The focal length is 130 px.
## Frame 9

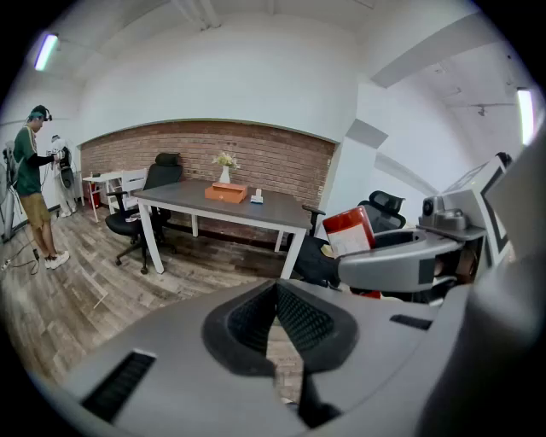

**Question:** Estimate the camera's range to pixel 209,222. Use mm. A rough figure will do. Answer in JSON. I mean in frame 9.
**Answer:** {"answer_mm": 1493}

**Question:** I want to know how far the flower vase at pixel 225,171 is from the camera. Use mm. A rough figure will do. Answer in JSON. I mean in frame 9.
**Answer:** {"answer_mm": 1109}

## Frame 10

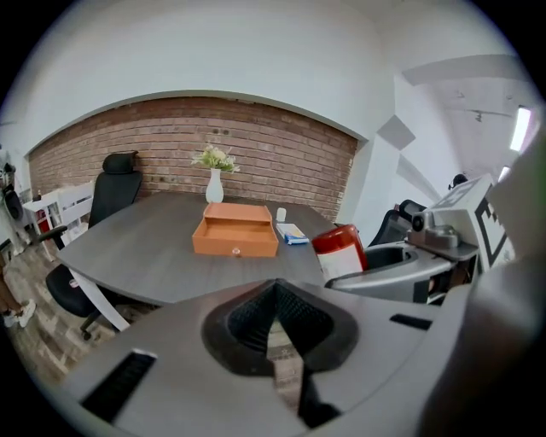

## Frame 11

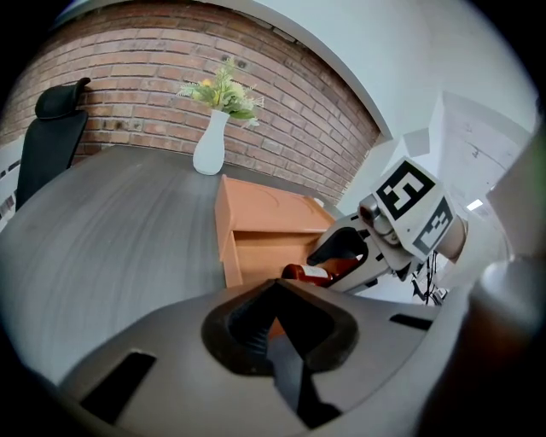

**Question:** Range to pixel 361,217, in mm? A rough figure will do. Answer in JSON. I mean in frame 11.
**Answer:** {"answer_mm": 159}

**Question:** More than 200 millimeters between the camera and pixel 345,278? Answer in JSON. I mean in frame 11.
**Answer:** {"answer": false}

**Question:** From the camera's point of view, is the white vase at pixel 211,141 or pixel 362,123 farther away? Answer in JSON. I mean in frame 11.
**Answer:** {"answer": "pixel 362,123"}

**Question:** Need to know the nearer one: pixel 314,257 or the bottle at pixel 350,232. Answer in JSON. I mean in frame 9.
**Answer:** {"answer": "bottle at pixel 350,232"}

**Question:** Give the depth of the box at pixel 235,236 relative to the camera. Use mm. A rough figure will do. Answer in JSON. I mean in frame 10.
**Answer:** {"answer_mm": 428}

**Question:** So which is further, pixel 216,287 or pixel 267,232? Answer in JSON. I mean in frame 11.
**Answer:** {"answer": "pixel 267,232"}

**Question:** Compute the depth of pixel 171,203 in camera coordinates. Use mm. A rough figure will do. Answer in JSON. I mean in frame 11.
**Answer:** {"answer_mm": 216}

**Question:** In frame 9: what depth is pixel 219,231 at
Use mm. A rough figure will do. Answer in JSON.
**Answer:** {"answer_mm": 1532}

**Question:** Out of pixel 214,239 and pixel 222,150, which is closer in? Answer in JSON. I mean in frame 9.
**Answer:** {"answer": "pixel 222,150"}

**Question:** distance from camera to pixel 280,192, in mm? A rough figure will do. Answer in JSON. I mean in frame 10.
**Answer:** {"answer_mm": 943}

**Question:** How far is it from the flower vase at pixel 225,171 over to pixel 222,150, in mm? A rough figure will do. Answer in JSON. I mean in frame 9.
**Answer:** {"answer_mm": 297}

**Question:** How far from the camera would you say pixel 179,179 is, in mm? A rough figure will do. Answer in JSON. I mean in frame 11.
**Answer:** {"answer_mm": 291}

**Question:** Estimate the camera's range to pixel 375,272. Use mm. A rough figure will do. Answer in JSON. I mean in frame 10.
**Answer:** {"answer_mm": 76}

